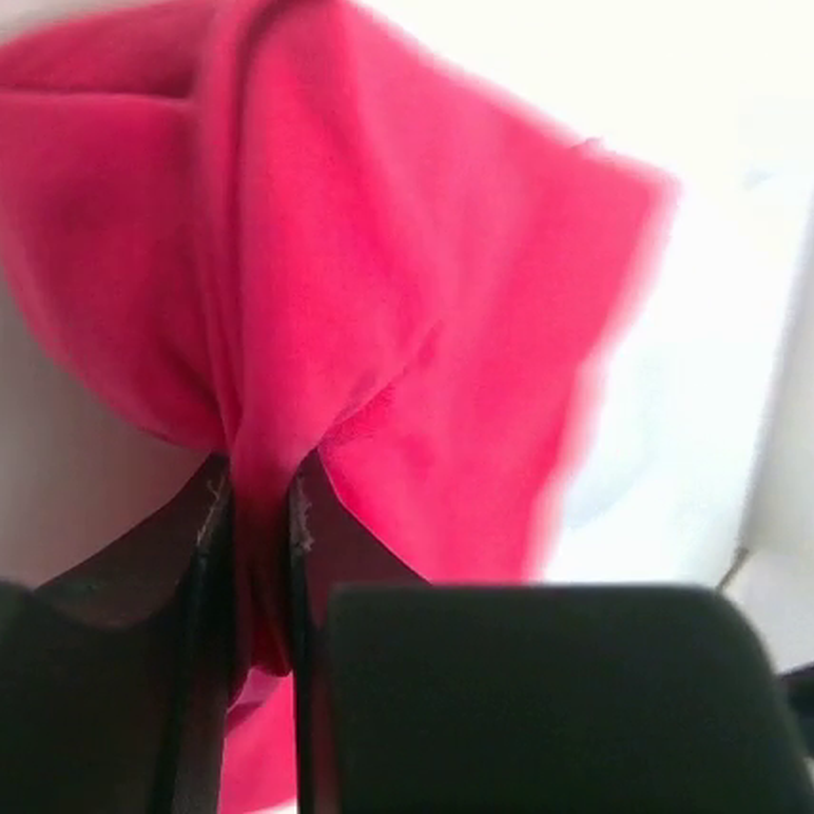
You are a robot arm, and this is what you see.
- lens-to-cloth near column 335, row 265 distance: 14.6 centimetres.
- the cloth near column 335, row 265 L/R of the jaws: Right.
